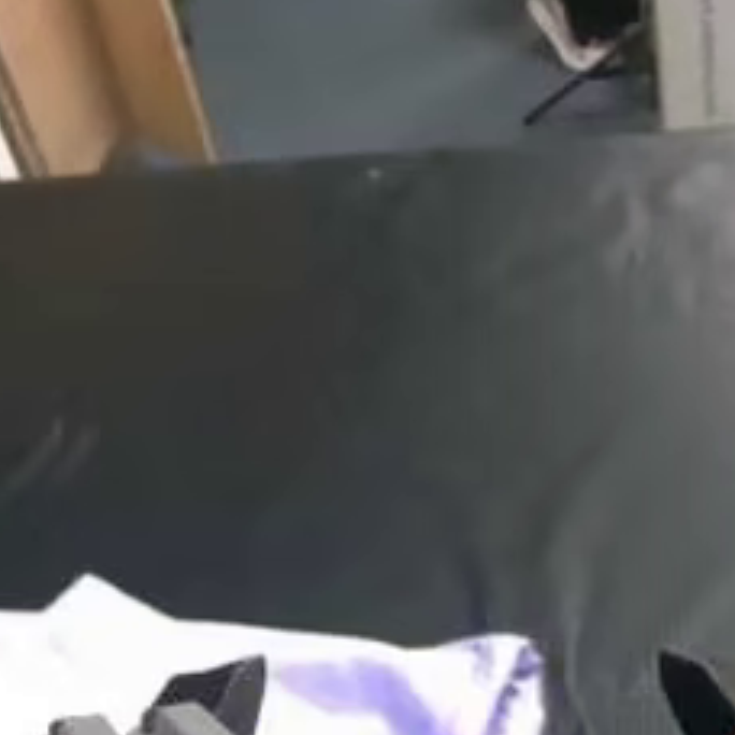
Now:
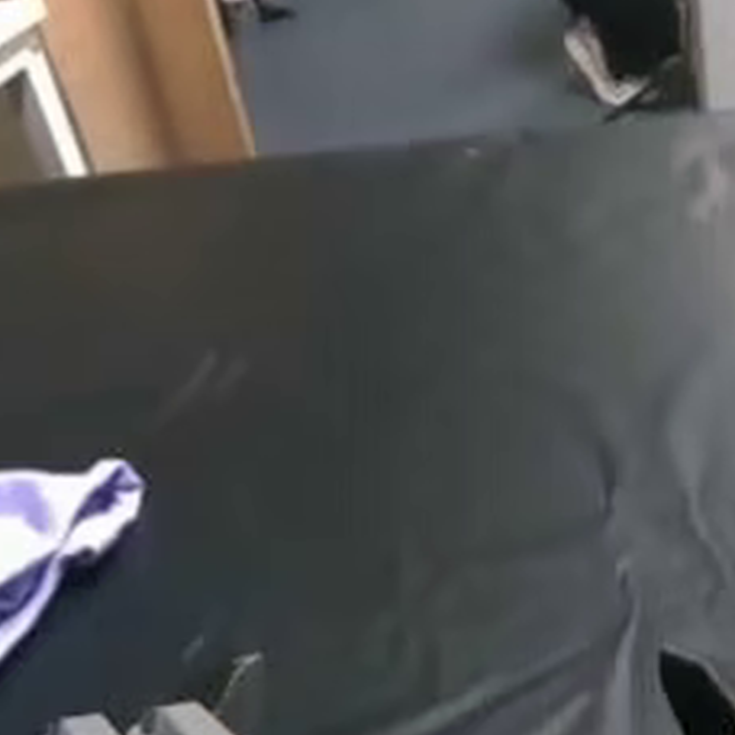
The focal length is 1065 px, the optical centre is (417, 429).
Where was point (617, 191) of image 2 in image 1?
[527, 230]
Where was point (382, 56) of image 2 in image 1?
[341, 13]
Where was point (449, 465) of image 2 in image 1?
[301, 587]
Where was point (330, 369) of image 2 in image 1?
[186, 448]
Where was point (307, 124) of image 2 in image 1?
[262, 84]
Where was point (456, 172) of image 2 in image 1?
[355, 197]
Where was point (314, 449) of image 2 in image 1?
[153, 557]
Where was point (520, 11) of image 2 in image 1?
out of view
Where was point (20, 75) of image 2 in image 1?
out of view
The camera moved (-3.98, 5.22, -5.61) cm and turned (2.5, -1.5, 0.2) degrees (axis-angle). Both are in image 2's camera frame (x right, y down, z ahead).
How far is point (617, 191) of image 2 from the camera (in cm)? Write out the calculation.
In image 1: (527, 230)
Lens distortion: small
Corrected for the turn = (527, 230) rotated by (-2.5, 1.5, -0.2) degrees = (554, 277)
Parallax in y = 277 - 191 = 86 px
Pixels from centre = 277 - 429 = -152 px
Depth = (focal length * move down - pixels from centre * move ahead) / parallax = (1065 * 5.22 - (-152) * (-5.61)) / 86 = (5559.3 - 852.72) / 86 = 4706.58 / 86 = 54.7 cm
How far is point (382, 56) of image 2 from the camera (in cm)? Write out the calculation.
In image 1: (341, 13)
Lens distortion: small
Corrected for the turn = (341, 13) rotated by (-2.5, 1.5, -0.2) degrees = (369, 66)
Parallax in x = 369 - 382 = -13 px
Pixels from centre = 369 - 417 = -48 px
Depth = (focal length * move right - pixels from centre * move ahead) / parallax = (1065 * (-3.98) - (-48) * (-5.61)) / (-13) = (-4238.7 - 269.28) / (-13) = -4507.98 / (-13) = 346.8 cm
